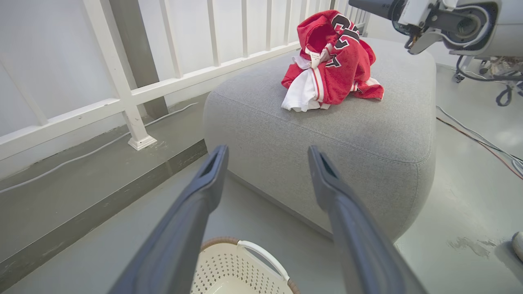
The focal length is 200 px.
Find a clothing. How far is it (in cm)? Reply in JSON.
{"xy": [335, 60], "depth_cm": 36.2}
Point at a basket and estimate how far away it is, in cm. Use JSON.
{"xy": [231, 272], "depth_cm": 42.8}
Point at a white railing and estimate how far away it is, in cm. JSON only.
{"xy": [62, 123], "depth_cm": 48.2}
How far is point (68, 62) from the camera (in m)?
0.621
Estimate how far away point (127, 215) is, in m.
0.553
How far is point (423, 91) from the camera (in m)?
0.499
